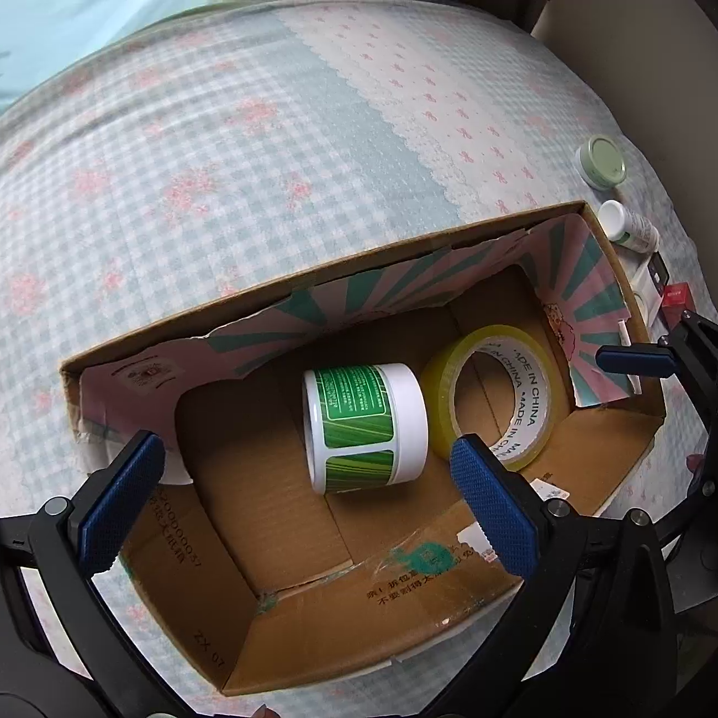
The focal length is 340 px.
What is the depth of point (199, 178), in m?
0.255
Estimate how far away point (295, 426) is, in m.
0.213
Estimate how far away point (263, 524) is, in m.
0.197
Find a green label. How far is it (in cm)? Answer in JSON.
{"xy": [356, 410], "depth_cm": 15.8}
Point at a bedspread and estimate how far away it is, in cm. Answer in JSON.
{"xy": [212, 156], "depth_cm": 26.1}
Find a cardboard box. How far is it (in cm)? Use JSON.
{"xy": [276, 584], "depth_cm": 18.8}
